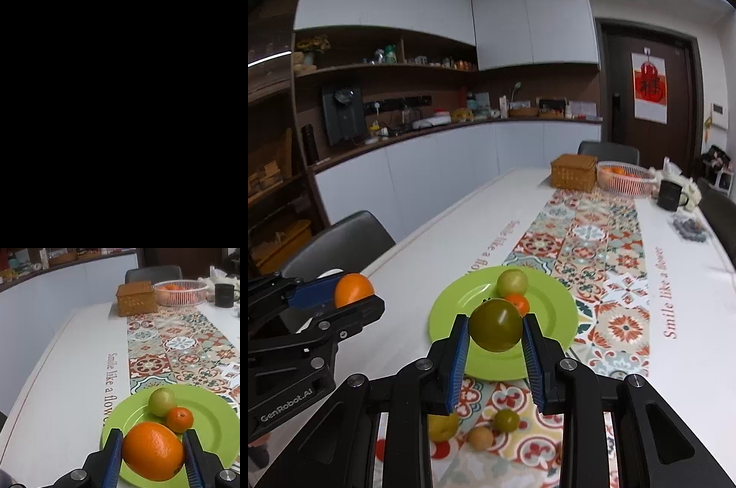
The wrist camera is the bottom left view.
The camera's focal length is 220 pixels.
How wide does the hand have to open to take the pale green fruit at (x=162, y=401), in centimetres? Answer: 5.2
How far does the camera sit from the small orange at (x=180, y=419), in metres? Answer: 0.325
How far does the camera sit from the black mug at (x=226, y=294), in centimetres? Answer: 81.5
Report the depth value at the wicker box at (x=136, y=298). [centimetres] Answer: 81.5
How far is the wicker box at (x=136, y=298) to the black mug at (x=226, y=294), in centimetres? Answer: 37.5
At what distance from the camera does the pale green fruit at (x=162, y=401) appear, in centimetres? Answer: 35.0
